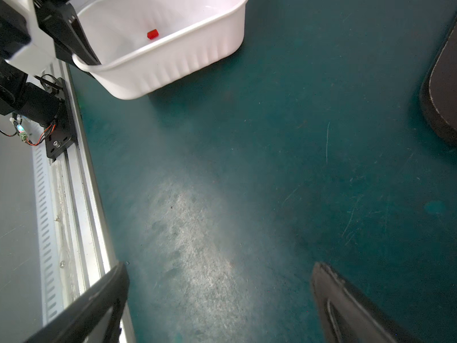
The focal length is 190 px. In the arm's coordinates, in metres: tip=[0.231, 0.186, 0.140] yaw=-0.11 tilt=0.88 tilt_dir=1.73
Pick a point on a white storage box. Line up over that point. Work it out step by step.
White storage box: pixel (199, 27)
Spot straight below the gripper: (253, 262)
Offset right in the image ≈ -0.039 m
Offset up in the image ≈ 0.251 m
Image right, in the arm's axes = (cos(yaw), sin(yaw)) = (cos(-0.11), sin(-0.11)) = (0.994, -0.110)
Image up, in the arm's axes = (-sin(yaw), cos(yaw)) = (0.110, 0.994)
Move = offset right × image right + offset up × image up = -0.039 × (0.994, -0.110) + 0.251 × (0.110, 0.994) = (-0.011, 0.254) m
Target = tip + move = (0.231, 0.186) + (-0.011, 0.254) = (0.220, 0.440) m
Length of the move = √((-0.011)² + 0.254²) = 0.254 m
Already lined up (within 0.02 m)? 0.254 ≥ 0.02, so no
